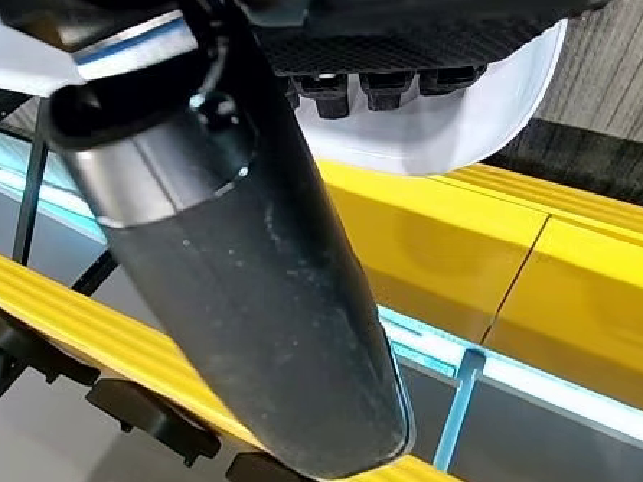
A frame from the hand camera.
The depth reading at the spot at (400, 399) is 3 in.
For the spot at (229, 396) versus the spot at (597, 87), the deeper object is the spot at (597, 87).
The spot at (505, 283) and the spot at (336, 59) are 25 in apart.
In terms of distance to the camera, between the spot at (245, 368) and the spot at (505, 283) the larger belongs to the spot at (505, 283).
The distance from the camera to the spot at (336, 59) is 3 in.
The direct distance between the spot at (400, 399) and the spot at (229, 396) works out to 1 in.
